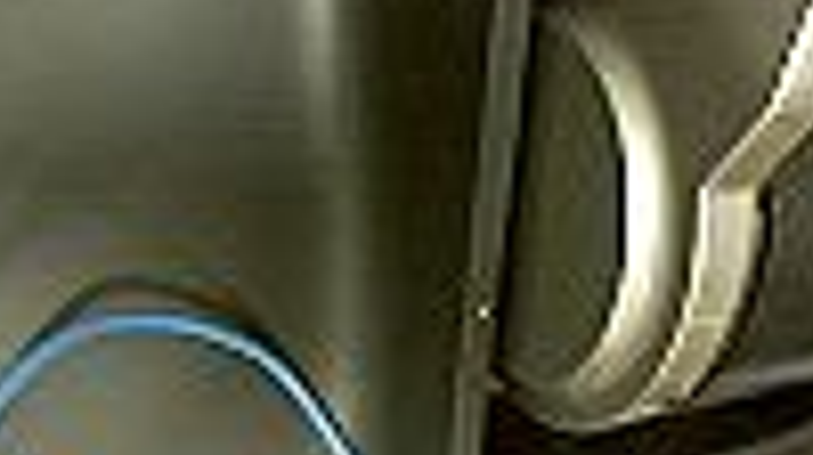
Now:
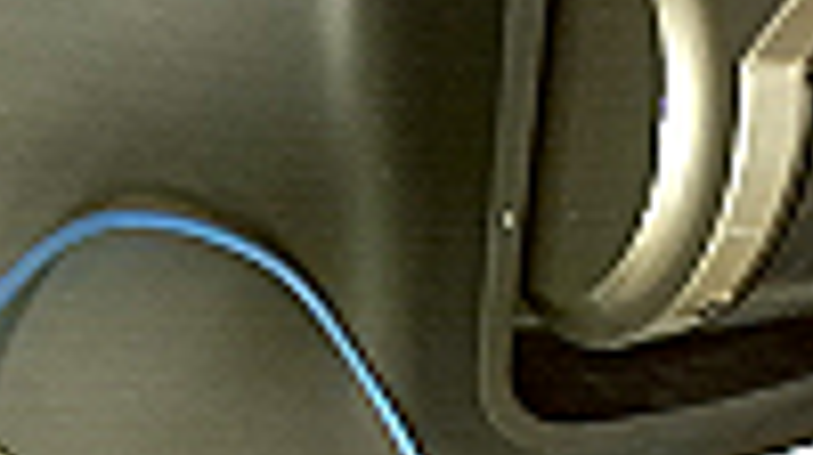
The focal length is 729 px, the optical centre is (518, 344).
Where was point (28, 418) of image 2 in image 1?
out of view
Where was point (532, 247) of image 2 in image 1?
[506, 331]
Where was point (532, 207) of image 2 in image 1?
[506, 294]
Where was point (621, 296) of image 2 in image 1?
[592, 386]
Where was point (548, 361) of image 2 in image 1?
[520, 428]
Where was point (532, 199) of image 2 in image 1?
[506, 285]
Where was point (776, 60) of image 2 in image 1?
[731, 190]
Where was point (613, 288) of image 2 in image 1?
[584, 379]
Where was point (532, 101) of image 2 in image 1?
[506, 202]
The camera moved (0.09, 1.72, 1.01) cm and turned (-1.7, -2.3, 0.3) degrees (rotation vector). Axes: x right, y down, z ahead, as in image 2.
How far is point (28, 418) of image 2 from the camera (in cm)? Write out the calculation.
In image 1: out of view, so can't triangulate
Depth ≈ 18.0 cm
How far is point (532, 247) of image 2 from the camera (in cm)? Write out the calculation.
In image 1: (506, 331)
Lens distortion: small
Corrected for the turn = (506, 331) rotated by (1.7, 2.3, -0.3) degrees = (535, 309)
Shift in y = 309 - 247 = 62 px
Pixels from centre = 309 - 344 = -35 px
Depth = (focal length * move down - pixels from centre * move ahead) / shift = (729 * 1.72 - (-35) * 1.01) / 62 = (1253.88 - (-35.35)) / 62 = 1289.23 / 62 = 20.8 cm
